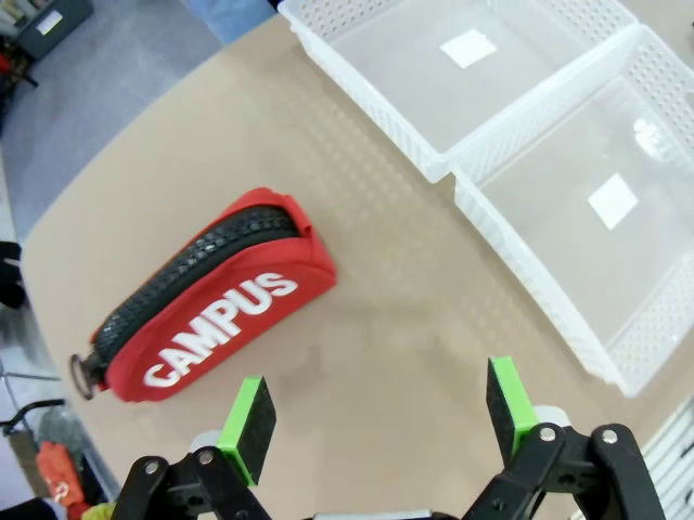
Who's closer to the camera, pixel [273, 377] or pixel [124, 373]? Tell me briefly.
Answer:
Should be pixel [124, 373].
Who's closer to the camera, pixel [529, 206] or pixel [87, 361]? Tell me briefly.
Answer:
Should be pixel [87, 361].
Who's closer to the camera, pixel [318, 115] or pixel [258, 220]? Tell me briefly.
Answer:
Should be pixel [258, 220].
Give the 3D distance separating pixel [273, 377] and pixel [87, 361]. Tell me briefly.
Answer:
Around 0.156m.
What's the straight distance from pixel [124, 373] over to pixel [363, 289]? Tell me briefly.
Answer:
0.202m
From the camera, how far is pixel [363, 289]? Tell me briefly.
Answer:
Close to 0.323m.
